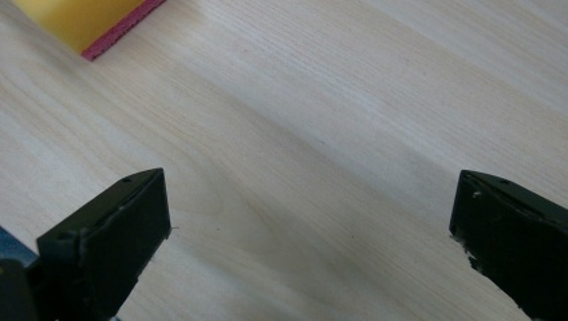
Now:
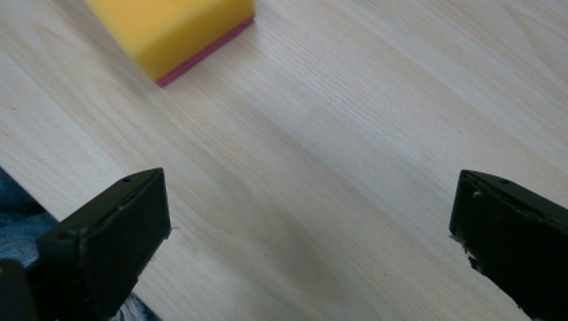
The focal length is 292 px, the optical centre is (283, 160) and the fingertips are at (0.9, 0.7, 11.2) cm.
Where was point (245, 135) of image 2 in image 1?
[189, 104]
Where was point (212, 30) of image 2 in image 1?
out of view
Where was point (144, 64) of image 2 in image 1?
[57, 32]
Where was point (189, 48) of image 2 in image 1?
[112, 13]
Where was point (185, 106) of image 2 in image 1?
[119, 78]
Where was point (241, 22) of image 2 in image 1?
out of view
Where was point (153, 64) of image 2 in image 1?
[70, 32]
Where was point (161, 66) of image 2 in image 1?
[81, 34]
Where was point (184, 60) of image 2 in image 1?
[110, 28]
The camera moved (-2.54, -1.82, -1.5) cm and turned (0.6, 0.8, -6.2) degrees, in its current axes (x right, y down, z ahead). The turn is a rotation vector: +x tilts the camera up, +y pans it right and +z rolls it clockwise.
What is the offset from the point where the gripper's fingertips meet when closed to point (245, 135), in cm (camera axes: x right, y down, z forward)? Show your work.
Match in image 1: (189, 104)
Lens distortion: small
With the camera's turn undone = (189, 104) rotated by (-0.6, -0.8, 6.2) degrees = (191, 97)
Parallax in x = 191 - 245 = -54 px
Pixels from centre = 191 - 283 = -92 px
Depth = (focal length * move right - pixels from centre * move ahead) / parallax = (292 * (-2.54) - (-92) * (-1.5)) / (-54) = (-741.68 - 138) / (-54) = -879.68 / (-54) = 16.3 cm
Right of the camera = (x - centre x) * depth / focal length = (245 - 283) * 16.3 / 292 = -2.1 cm
Down from the camera = (y - centre y) * depth / focal length = (135 - 160) * 16.3 / 292 = -1.4 cm
Offset = (right, down, depth) - fingertips = (-2.1, -1.4, 16.3) - (0.9, 0.7, 11.2) = (-3.0, -2.1, 5.1) cm
Is that point where the fingertips would close? no
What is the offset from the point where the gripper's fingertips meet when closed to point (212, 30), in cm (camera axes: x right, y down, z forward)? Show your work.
Match in image 1: out of view, so can't triangulate
Depth ~ 14.9 cm
Right of the camera = (x - centre x) * depth / focal length = (212 - 283) * 14.9 / 292 = -3.6 cm
Down from the camera = (y - centre y) * depth / focal length = (30 - 160) * 14.9 / 292 = -6.6 cm
Offset = (right, down, depth) - fingertips = (-3.6, -6.6, 14.9) - (0.9, 0.7, 11.2) = (-4.5, -7.3, 3.7) cm
Is that point where the fingertips would close? no
